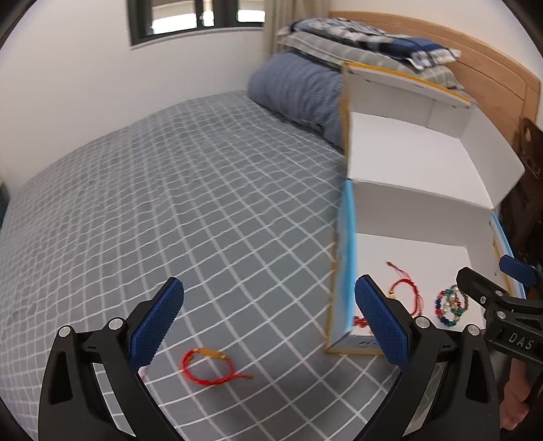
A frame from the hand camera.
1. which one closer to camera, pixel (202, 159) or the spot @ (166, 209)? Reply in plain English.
Of pixel (202, 159) and the spot @ (166, 209), the shallower in depth is the spot @ (166, 209).
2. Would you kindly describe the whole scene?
A black gripper reaches in over a large surface covered in dark grey checked fabric, where a red and orange looped cord lies. To the right is an open white container with blue edges, holding another red cord and a loop of colourful beads. Folded fabrics and a grey cushion-like item sit near a curved wooden panel at the back.
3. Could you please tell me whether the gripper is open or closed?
It is open.
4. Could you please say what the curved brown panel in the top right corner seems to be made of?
It seems to be made of wood.
